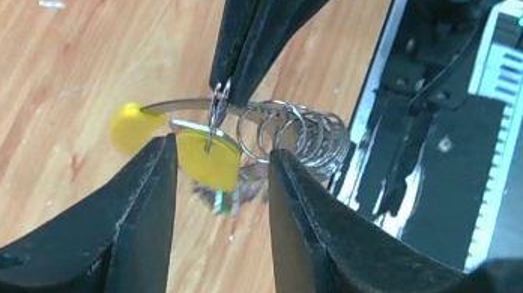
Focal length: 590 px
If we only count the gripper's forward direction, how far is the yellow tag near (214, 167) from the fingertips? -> 2.3cm
